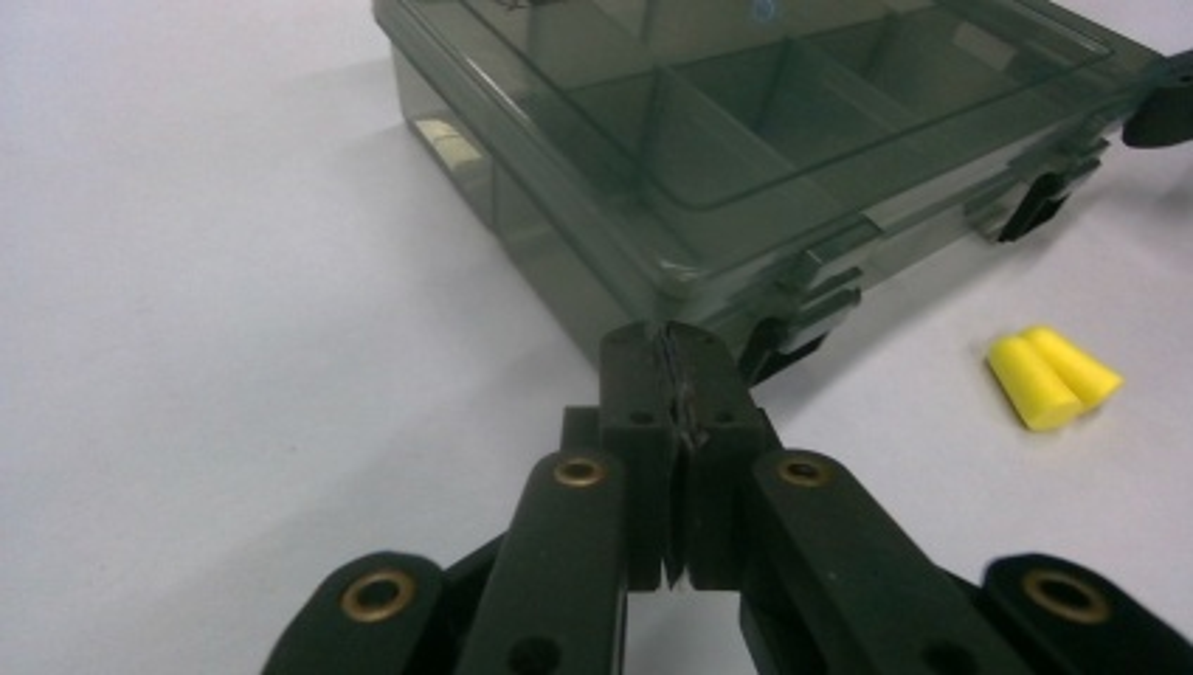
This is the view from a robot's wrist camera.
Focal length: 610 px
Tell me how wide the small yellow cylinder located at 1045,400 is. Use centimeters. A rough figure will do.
1 centimeter
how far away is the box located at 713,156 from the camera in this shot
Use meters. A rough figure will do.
0.13 meters
